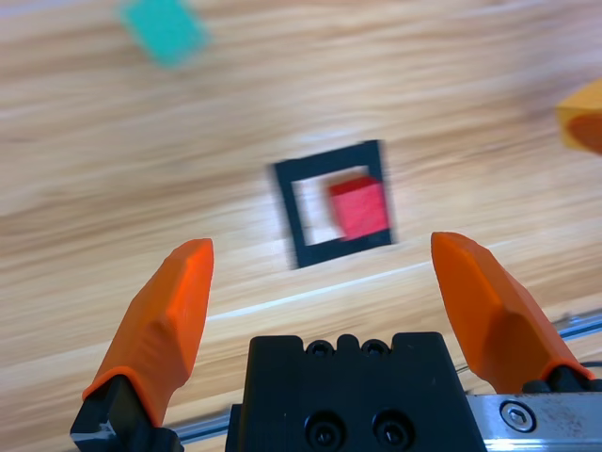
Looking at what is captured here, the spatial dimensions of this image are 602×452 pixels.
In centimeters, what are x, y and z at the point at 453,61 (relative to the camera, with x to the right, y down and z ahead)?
(13.1, -14.3, 31.4)

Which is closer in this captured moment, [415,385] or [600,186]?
[415,385]

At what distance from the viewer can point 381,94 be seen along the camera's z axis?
0.32 m

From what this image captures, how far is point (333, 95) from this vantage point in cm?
31.0

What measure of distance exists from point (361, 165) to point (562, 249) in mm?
241

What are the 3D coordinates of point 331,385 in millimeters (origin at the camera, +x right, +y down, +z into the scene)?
(6, 30, 70)

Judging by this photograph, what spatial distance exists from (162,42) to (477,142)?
0.28 m

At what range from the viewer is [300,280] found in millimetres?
358

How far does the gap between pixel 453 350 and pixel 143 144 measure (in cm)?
37.6

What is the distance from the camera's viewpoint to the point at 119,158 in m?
0.30

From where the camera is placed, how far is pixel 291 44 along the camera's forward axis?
0.967 feet

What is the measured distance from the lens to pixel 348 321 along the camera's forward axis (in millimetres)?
379

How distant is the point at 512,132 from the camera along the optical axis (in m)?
0.34

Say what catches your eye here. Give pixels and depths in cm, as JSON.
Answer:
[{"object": "yellow cube", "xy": [583, 115], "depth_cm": 26.7}, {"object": "green cube", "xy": [166, 31], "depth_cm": 24.6}]

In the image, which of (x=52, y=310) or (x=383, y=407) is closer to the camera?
(x=383, y=407)

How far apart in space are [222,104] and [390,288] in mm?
235

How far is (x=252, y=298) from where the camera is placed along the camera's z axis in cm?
35.8
